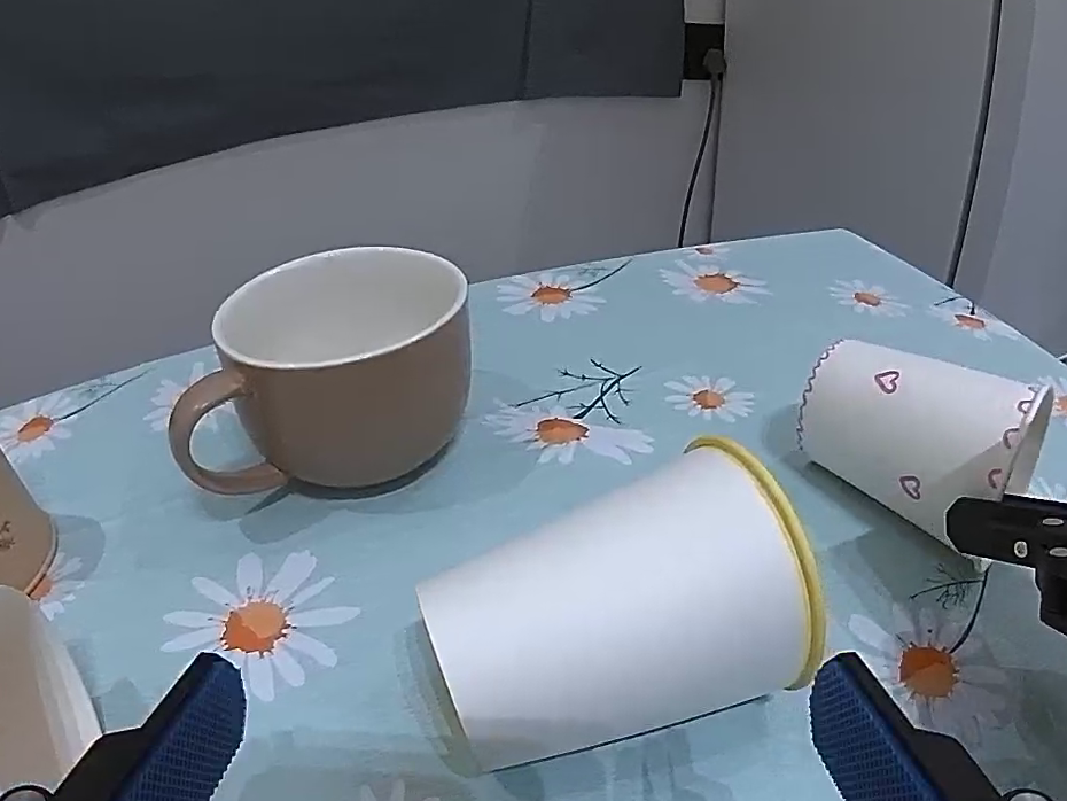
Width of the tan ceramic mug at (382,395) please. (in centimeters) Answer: 9.5 centimeters.
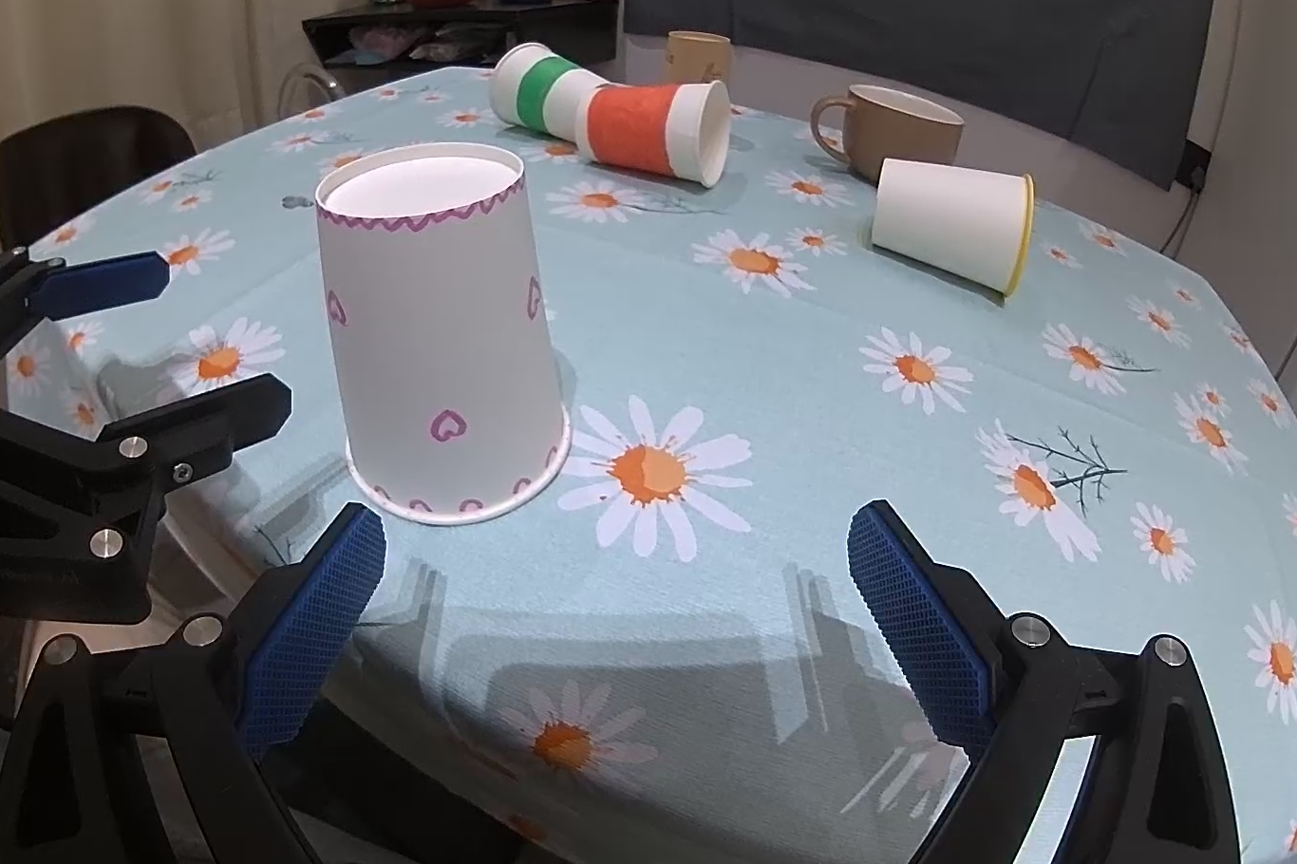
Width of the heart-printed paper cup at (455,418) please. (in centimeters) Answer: 5.7 centimeters.
